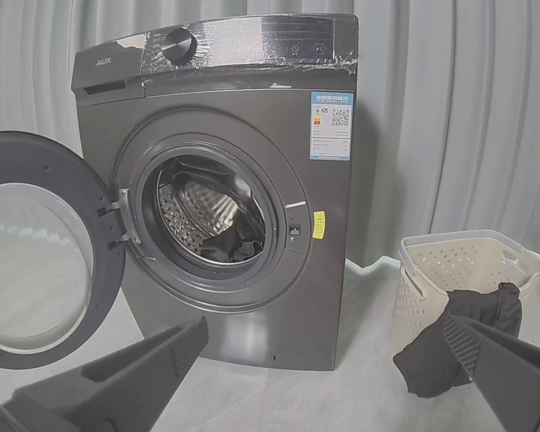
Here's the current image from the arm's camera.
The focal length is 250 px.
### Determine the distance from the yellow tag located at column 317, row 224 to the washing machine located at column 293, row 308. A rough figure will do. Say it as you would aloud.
twenty-two centimetres

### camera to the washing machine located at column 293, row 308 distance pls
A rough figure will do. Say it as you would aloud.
fifty-six centimetres

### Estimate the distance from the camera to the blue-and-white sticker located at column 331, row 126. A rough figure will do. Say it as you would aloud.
thirty-eight centimetres

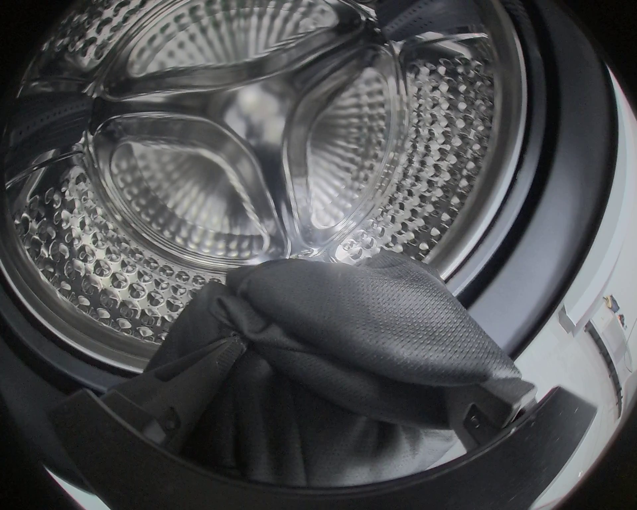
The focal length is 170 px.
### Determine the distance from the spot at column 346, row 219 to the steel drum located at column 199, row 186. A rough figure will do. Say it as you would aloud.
twenty-five centimetres

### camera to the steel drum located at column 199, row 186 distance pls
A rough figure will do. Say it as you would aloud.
twenty-one centimetres

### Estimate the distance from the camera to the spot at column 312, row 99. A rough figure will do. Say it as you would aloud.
eighteen centimetres

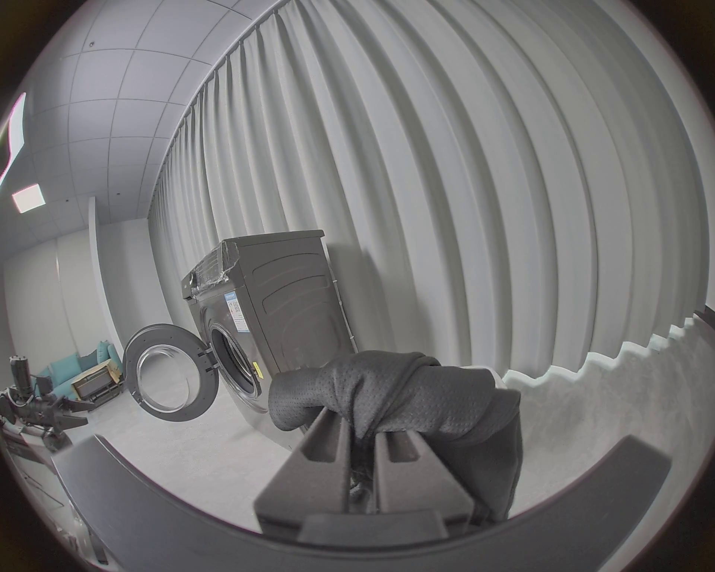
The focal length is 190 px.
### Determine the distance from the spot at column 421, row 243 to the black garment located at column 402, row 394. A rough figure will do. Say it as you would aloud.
seventy-six centimetres

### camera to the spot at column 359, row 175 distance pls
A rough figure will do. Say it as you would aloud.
seventy-four centimetres

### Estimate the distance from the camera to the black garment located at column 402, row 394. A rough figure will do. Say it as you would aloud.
six centimetres

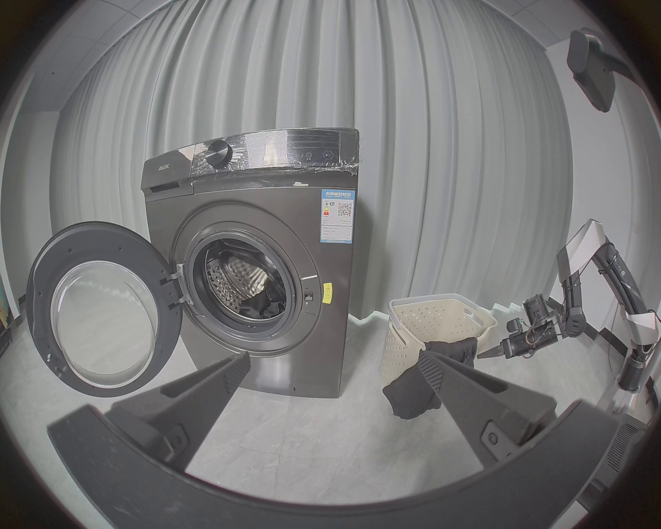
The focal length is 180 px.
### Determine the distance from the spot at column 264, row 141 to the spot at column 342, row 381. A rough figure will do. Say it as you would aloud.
eighty-six centimetres

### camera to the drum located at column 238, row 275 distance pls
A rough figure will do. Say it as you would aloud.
seventy-three centimetres

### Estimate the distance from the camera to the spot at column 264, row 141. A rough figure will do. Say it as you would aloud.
thirty-one centimetres

